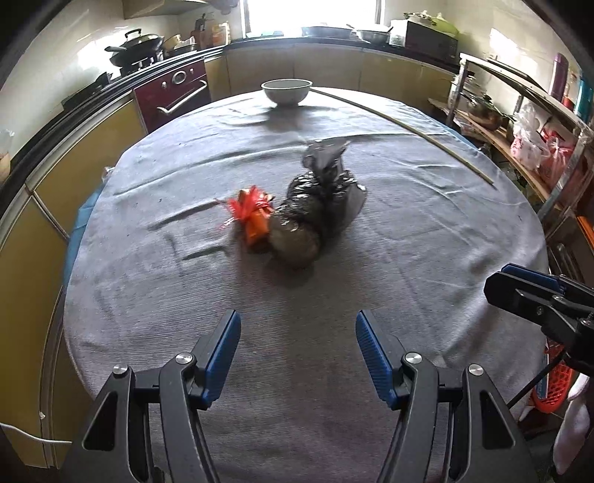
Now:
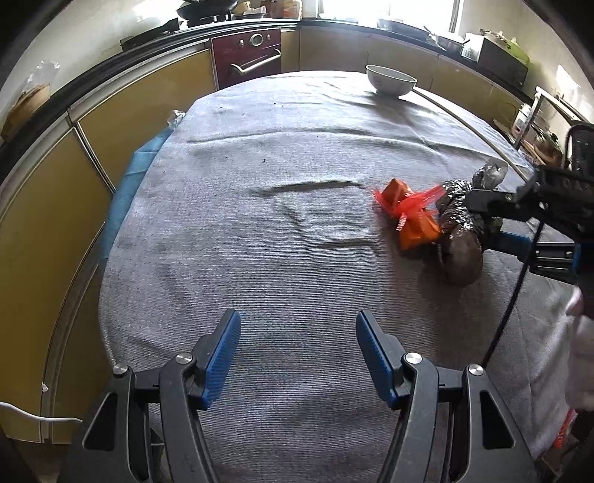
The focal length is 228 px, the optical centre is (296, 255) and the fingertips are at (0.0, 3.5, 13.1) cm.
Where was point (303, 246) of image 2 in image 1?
[175, 260]
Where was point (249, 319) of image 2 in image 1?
[142, 317]
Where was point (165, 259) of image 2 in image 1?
[98, 287]
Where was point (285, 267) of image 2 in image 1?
[163, 278]
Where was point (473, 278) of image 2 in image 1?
[306, 258]
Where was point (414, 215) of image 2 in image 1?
[251, 216]
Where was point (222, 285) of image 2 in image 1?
[128, 297]
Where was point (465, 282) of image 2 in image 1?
[300, 263]
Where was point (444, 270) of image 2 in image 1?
[281, 257]
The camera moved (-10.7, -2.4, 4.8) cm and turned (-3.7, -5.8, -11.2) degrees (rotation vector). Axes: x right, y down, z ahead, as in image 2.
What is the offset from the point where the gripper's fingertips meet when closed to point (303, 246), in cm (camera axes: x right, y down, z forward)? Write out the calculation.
In image 1: (175, 260)
Lens distortion: too large to triangulate
Depth by eye ~ 17.7 cm
Right of the camera = (x - centre x) * depth / focal length = (303 - 296) * 17.7 / 228 = 0.5 cm
Down from the camera = (y - centre y) * depth / focal length = (246 - 255) * 17.7 / 228 = -0.7 cm
Offset = (right, down, depth) - fingertips = (0.5, -0.7, 17.7) - (0.0, 3.5, 13.1) = (0.5, -4.2, 4.6) cm
If I closed now, would that point be between the fingertips? no
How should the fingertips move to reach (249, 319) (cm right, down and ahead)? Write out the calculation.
In image 1: (142, 317)
Lens distortion: too large to triangulate
Depth by eye ~ 14.7 cm
Right of the camera ~ -3.1 cm
Down from the camera ~ 4.3 cm
Offset = (right, down, depth) - fingertips = (-3.1, 4.3, 14.7) - (0.0, 3.5, 13.1) = (-3.1, 0.8, 1.6) cm
If I closed now, would that point be between the fingertips? maybe
